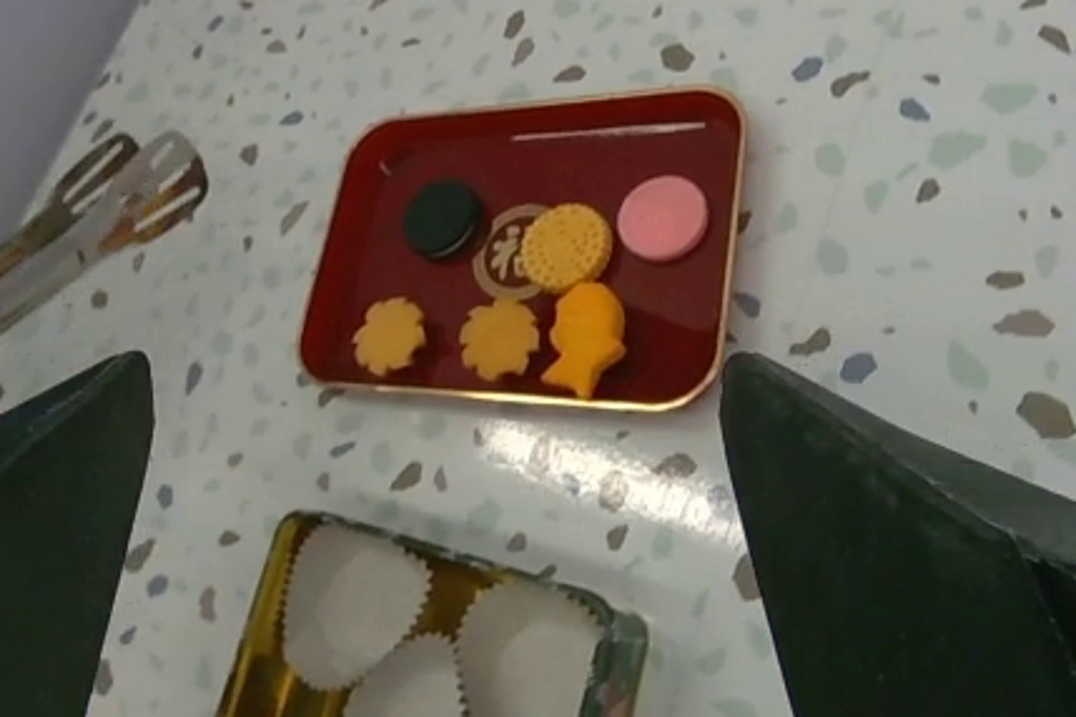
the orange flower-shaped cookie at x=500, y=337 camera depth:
19 in
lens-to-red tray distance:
21 in
